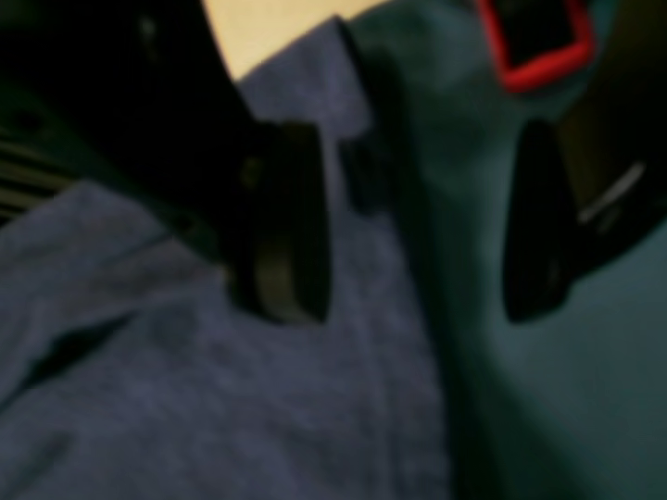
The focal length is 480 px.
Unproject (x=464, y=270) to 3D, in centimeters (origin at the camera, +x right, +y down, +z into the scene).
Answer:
(4.2, 0.8, 15.2)

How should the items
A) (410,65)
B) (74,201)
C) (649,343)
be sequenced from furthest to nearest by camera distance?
(74,201) > (410,65) > (649,343)

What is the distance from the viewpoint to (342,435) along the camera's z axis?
0.16 meters

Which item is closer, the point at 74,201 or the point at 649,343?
the point at 649,343

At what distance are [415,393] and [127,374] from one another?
0.12 m

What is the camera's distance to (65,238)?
0.779 feet

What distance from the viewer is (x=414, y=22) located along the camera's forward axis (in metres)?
0.17

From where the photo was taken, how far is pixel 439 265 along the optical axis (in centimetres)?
15.6

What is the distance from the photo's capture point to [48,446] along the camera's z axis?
0.776 feet

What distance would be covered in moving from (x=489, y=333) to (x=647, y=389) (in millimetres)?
44

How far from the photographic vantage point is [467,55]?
16.2cm

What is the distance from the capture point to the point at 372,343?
0.16 m

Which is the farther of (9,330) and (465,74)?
(9,330)

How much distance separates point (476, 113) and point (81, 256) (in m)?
0.18

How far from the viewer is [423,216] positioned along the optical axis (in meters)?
0.16

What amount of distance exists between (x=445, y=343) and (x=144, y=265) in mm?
129

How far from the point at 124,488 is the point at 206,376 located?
0.190 ft

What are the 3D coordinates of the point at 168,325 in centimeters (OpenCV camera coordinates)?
(-6.5, 3.0, 20.4)

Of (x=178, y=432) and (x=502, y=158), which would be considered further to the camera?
(x=178, y=432)

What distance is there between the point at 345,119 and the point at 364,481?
12.1 centimetres

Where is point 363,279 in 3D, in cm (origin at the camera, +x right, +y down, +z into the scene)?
(0.9, 1.1, 16.2)

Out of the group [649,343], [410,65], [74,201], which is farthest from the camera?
[74,201]

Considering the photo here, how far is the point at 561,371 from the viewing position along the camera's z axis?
133 mm
